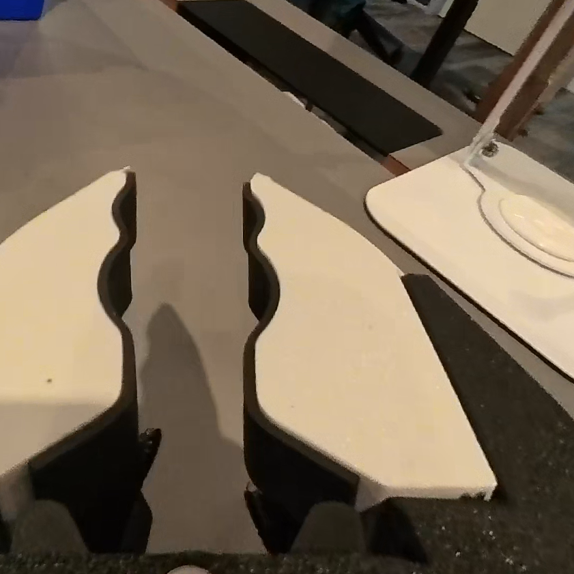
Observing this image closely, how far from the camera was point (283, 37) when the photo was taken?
509 mm

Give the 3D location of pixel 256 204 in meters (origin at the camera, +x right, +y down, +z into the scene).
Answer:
(-0.007, -0.018, 0.113)

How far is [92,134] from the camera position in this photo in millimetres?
297

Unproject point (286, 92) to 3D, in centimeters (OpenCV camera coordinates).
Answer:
(-0.3, -16.1, 43.8)

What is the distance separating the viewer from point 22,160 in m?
0.26

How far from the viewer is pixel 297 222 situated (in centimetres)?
10.8

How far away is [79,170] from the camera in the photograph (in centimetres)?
27.1

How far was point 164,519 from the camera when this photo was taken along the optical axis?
17.8cm

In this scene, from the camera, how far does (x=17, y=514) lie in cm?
6.1

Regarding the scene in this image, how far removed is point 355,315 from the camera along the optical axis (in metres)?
0.09

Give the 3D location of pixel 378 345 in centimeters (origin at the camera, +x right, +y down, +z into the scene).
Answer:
(1.2, 0.7, 8.5)

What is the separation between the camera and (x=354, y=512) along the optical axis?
64 millimetres
